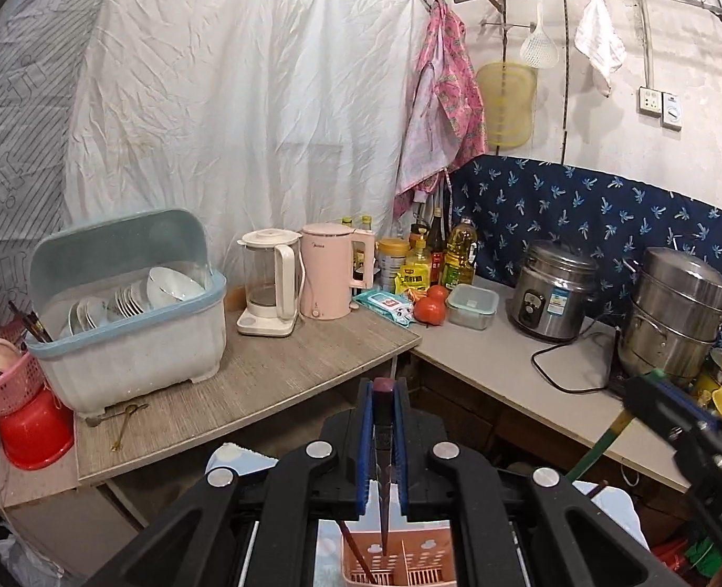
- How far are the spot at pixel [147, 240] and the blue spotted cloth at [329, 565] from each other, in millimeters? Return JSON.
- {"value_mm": 660}
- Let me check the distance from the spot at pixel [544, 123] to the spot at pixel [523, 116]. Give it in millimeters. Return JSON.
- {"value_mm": 93}
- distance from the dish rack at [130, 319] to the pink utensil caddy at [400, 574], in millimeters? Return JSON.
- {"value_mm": 516}
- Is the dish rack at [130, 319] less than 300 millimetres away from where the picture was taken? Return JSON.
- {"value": false}
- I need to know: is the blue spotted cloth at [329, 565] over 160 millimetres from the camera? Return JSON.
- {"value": true}
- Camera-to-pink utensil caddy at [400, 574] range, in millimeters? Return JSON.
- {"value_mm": 256}
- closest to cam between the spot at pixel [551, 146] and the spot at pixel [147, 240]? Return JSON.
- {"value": "spot at pixel [147, 240]"}
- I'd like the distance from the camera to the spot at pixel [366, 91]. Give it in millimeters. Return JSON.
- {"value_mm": 910}
